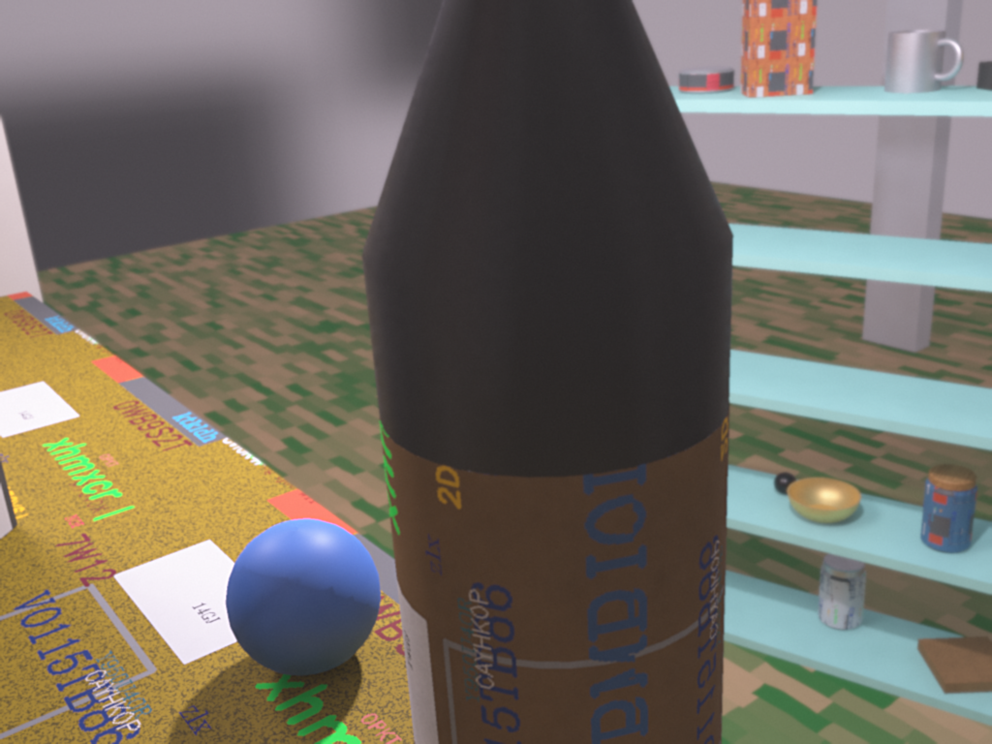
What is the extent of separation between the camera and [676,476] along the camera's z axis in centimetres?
19.3

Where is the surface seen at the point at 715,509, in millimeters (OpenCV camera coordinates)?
(45, 28, 207)

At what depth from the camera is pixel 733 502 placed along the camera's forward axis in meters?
1.730

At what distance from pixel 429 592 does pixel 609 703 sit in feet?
0.141

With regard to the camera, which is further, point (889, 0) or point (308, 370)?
point (308, 370)

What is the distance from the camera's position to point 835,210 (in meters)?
4.888

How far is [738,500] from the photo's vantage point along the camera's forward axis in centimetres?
173.6

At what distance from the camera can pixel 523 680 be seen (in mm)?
203

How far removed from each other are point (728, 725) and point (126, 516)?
1.288 metres

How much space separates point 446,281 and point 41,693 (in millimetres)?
289

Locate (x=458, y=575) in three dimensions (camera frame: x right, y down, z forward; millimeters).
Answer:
(-7, 41, 200)

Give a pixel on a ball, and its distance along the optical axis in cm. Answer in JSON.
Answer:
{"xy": [302, 597], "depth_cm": 34.7}

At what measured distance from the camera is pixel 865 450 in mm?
2430

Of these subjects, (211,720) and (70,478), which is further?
(70,478)

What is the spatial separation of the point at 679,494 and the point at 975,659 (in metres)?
1.662

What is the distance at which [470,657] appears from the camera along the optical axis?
0.677 ft

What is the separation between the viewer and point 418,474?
19.9cm

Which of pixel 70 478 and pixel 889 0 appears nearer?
pixel 70 478
